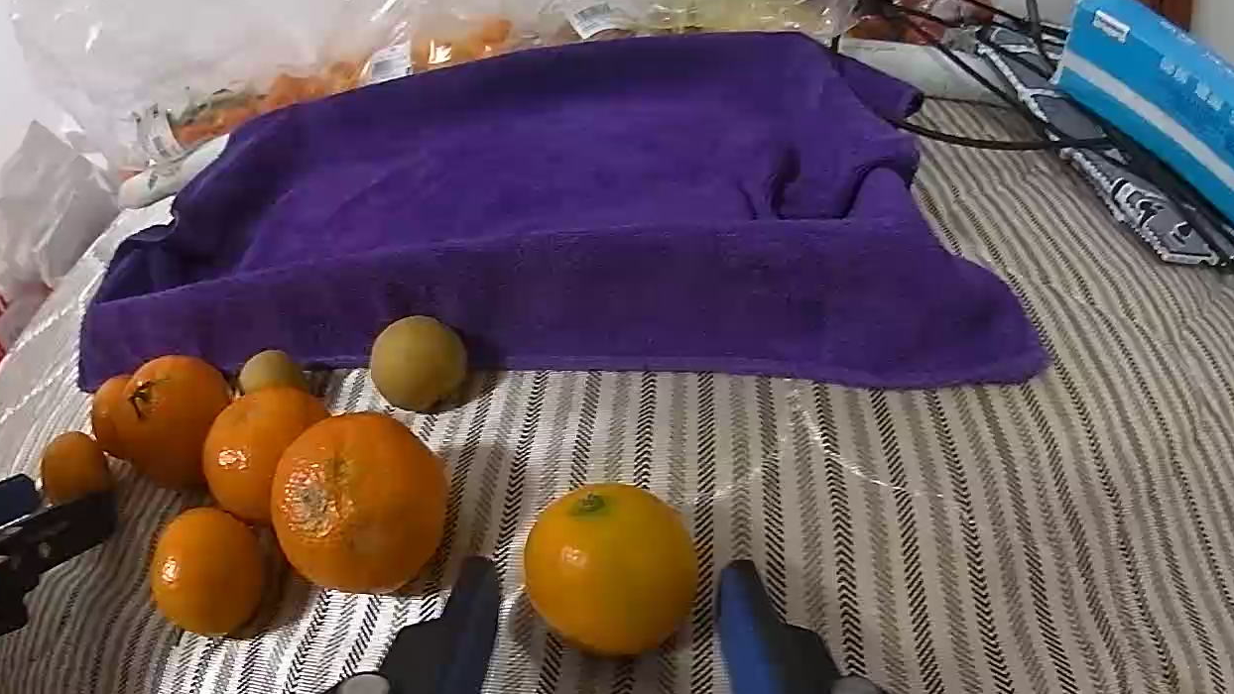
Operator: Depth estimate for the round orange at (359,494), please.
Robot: 12.1 cm
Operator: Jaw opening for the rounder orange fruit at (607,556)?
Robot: 3.2 cm
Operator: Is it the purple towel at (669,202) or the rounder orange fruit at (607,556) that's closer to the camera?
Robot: The rounder orange fruit
